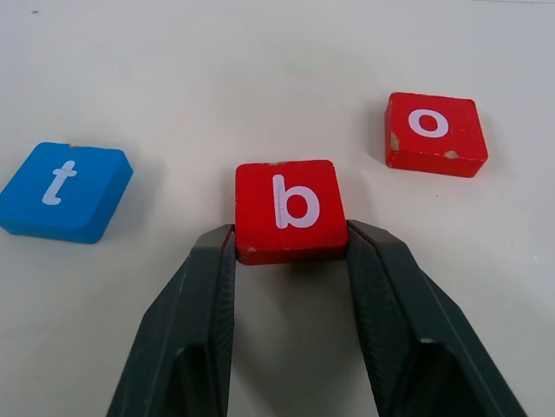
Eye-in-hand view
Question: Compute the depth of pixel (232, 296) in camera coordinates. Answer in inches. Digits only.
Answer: 3

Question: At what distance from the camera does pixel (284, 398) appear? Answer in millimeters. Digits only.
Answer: 79

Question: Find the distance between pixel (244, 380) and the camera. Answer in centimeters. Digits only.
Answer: 8

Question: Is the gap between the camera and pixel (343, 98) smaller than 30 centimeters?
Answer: yes

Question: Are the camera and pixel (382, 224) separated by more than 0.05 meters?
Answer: yes

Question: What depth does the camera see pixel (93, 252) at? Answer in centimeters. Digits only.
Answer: 10

